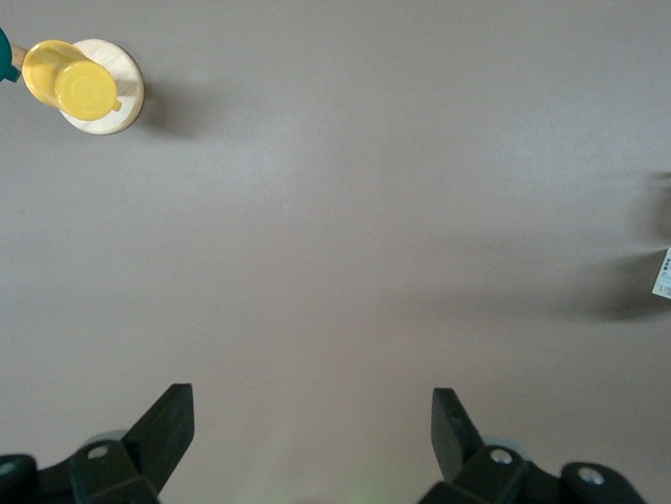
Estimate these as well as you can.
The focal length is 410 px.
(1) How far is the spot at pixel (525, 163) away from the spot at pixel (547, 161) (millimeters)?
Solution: 31 mm
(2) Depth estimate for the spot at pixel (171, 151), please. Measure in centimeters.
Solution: 60.5 cm
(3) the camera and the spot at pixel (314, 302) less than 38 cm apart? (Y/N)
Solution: N
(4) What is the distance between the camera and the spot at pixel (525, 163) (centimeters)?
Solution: 58.3 cm
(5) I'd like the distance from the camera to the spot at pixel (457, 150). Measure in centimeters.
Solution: 58.5 cm
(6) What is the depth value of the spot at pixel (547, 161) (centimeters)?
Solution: 58.1 cm
